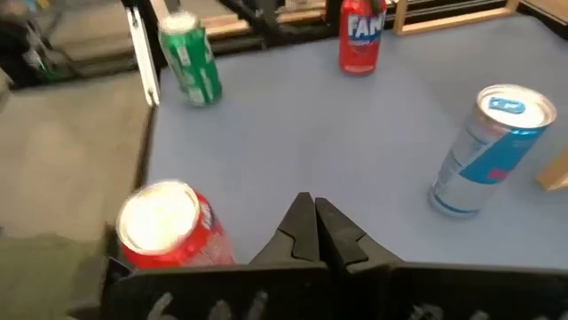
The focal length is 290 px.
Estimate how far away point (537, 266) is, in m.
0.269
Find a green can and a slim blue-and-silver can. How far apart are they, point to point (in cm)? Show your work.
Green can: pixel (186, 48), depth ≈ 38.5 cm
Slim blue-and-silver can: pixel (511, 116), depth ≈ 21.6 cm
Difference in the image plane ≈ 32.7 cm
Depth difference = 38.5 - 21.6 = 16.9 cm
Distance = sqrt(difference in the image plane^2 + depth difference^2) = sqrt(32.7^2 + 16.9^2) = 36.8 cm
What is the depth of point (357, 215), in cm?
31.9
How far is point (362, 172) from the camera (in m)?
0.356
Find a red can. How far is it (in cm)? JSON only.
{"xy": [170, 232], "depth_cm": 18.7}
